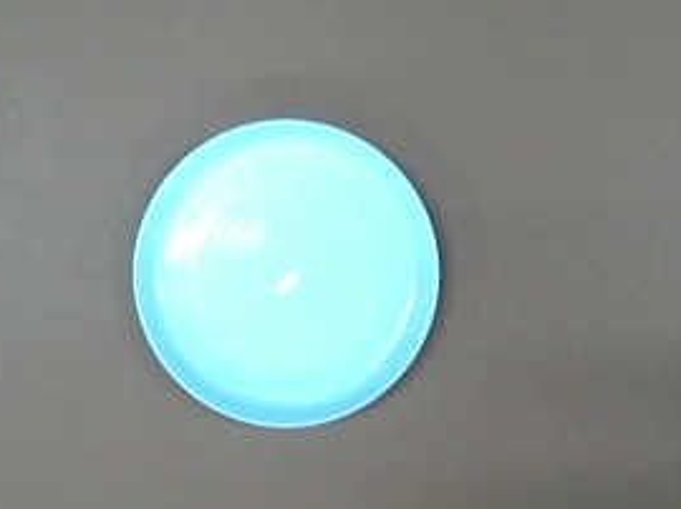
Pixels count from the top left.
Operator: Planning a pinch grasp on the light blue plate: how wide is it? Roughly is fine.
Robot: approximately 18 centimetres
